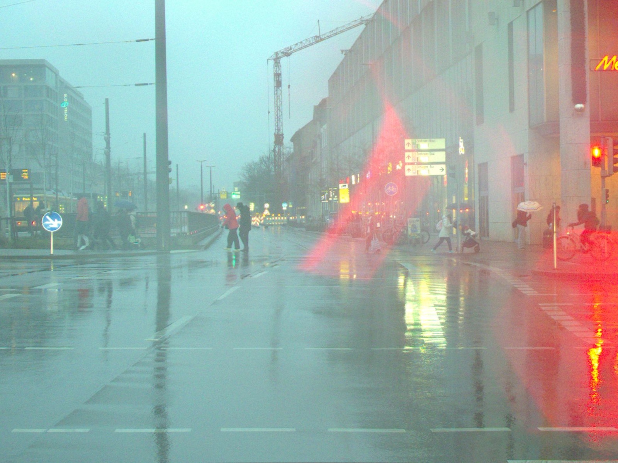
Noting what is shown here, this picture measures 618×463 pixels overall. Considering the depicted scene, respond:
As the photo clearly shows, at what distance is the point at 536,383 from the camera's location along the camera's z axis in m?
56.6

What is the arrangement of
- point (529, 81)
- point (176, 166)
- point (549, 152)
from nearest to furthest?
point (176, 166)
point (549, 152)
point (529, 81)

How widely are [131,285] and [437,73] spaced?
855 inches

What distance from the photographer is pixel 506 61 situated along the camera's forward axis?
190 ft

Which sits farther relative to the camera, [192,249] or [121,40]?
[192,249]

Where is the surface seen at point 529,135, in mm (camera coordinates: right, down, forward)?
(9494, -4094, 56881)

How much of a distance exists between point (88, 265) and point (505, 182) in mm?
24233

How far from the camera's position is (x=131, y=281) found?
40.3 m

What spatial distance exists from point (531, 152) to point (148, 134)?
741 inches

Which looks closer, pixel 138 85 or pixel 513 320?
pixel 138 85

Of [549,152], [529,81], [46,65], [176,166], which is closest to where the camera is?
[46,65]

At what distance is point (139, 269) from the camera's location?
4624 centimetres

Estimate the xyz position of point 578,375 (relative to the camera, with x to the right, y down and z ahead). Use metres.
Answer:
(9.33, 4.97, 45.77)

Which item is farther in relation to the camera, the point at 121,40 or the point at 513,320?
the point at 513,320

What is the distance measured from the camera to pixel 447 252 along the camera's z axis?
48.1 meters

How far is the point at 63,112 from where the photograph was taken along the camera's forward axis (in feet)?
131

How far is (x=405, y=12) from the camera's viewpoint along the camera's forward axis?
56924 mm

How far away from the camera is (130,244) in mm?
44604

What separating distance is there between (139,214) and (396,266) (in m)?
19.4

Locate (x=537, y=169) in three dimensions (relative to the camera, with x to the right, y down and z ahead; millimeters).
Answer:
(8960, -2437, 51877)

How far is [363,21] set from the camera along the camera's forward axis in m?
56.9

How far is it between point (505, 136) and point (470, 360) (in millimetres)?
9990

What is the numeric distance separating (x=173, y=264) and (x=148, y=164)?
3142 millimetres
